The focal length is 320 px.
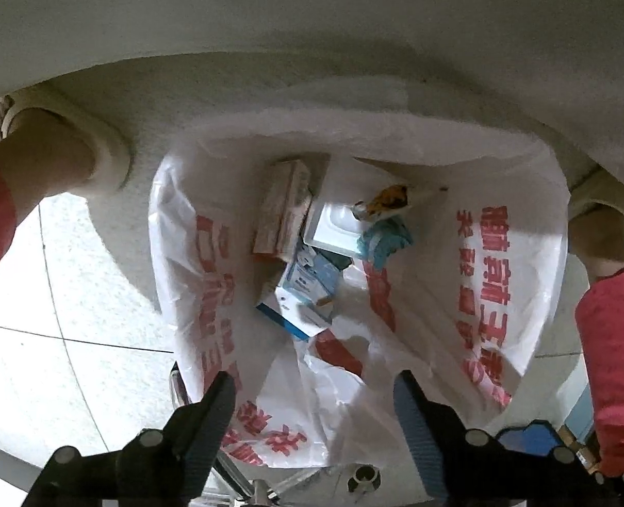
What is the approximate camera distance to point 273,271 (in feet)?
0.98

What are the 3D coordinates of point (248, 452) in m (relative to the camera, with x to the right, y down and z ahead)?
(-0.044, 0.134, 0.183)

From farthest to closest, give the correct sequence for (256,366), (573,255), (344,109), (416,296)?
(573,255) → (416,296) → (256,366) → (344,109)

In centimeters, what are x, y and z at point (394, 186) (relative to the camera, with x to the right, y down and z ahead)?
(7.9, -6.6, 29.6)

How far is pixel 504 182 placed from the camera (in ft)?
0.59

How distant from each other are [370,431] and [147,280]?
319mm

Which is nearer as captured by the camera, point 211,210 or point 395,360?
point 211,210

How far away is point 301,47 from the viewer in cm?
12.3

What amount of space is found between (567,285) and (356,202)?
448mm

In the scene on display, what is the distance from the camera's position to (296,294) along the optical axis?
28.0 cm

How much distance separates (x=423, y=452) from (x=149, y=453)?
0.252 ft

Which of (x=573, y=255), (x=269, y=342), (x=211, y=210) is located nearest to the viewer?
(x=211, y=210)

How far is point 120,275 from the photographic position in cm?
35.9

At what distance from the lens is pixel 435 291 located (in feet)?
0.98

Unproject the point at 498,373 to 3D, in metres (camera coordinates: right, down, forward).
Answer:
(0.144, 0.087, 0.199)

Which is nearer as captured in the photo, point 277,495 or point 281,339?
point 281,339

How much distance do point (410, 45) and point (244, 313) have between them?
22.6cm

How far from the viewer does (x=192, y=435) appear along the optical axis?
2.90 inches

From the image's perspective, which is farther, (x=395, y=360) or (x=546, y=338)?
(x=546, y=338)

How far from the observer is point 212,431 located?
0.282 ft

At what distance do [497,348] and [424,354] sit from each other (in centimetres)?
7.6

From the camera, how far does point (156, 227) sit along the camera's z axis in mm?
128

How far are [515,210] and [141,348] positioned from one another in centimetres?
46.9
